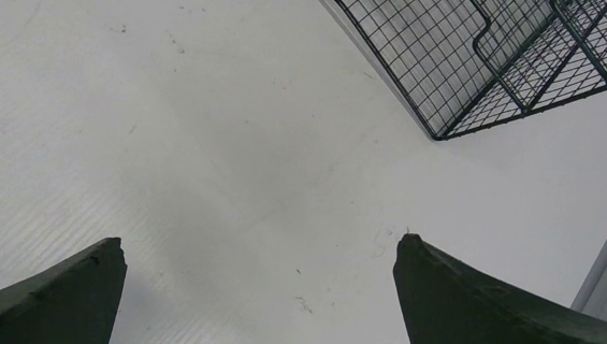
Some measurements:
**Question:** How far does pixel 431,327 lie from the point of view of this shot? In cm, please. Roughly is fine. Reply in plain English.
**Answer:** The camera sees pixel 431,327 at a depth of 12 centimeters.

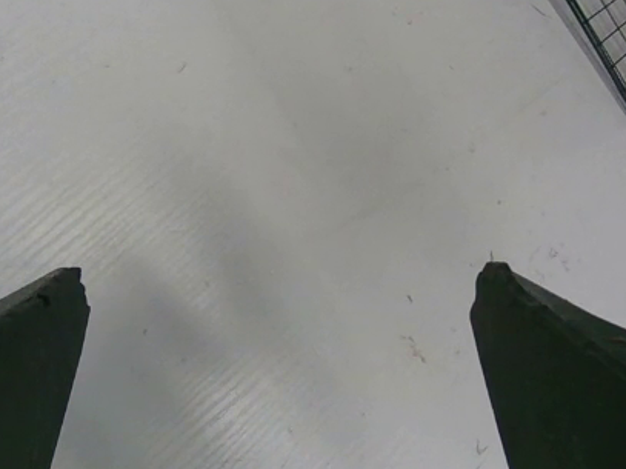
**Question:** How far does pixel 499,154 lie from the point of view of this shot? In cm, please. Roughly is fine. Reply in plain English.
**Answer:** The camera sees pixel 499,154 at a depth of 35 centimeters.

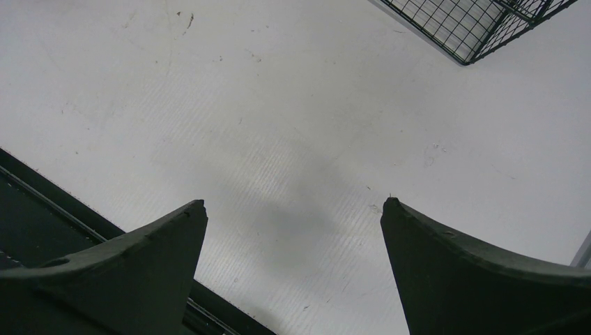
**Question:** How far does pixel 405,99 lie from the point of view of this shot? In cm, please. Roughly is fine. Reply in plain English.
**Answer:** The camera sees pixel 405,99 at a depth of 33 centimeters.

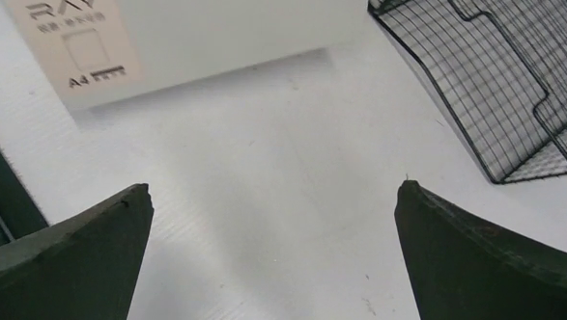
**Question:** How far does pixel 297,281 lie from the point of view of this shot? In cm, please. Roughly is fine. Reply in plain English.
**Answer:** The camera sees pixel 297,281 at a depth of 35 centimeters.

